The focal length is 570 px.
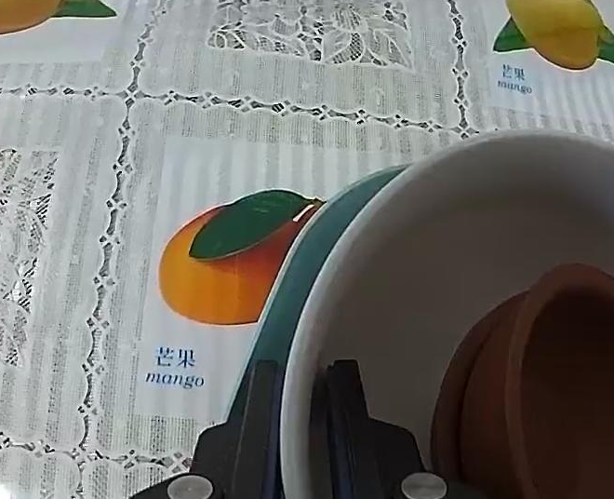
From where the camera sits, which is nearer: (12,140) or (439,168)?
(439,168)

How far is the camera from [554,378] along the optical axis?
121mm

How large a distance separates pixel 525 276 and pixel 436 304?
0.084 ft

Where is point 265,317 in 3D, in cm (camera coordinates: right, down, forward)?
(-0.9, 1.5, 12.6)

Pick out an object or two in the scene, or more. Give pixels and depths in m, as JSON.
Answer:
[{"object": "white bowl", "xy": [512, 220], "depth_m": 0.129}, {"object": "teal plate", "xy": [307, 238], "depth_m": 0.138}, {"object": "table", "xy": [298, 33], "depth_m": 0.216}, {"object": "brown bowl", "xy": [572, 406], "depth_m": 0.119}]

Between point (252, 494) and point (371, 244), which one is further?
point (371, 244)

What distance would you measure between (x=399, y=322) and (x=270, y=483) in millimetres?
51

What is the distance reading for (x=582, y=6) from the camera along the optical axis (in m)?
0.238

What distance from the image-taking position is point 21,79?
0.194 meters

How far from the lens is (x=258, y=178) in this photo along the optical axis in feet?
0.614

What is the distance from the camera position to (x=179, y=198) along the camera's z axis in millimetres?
181

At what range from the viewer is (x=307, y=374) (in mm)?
92

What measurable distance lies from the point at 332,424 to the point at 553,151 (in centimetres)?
7.6

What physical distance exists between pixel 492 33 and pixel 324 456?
200 mm

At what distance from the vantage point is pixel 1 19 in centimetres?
20.6

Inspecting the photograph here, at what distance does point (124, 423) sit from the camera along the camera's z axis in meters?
0.151

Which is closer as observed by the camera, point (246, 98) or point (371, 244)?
point (371, 244)

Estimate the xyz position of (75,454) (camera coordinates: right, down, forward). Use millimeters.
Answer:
(-65, 58, 145)
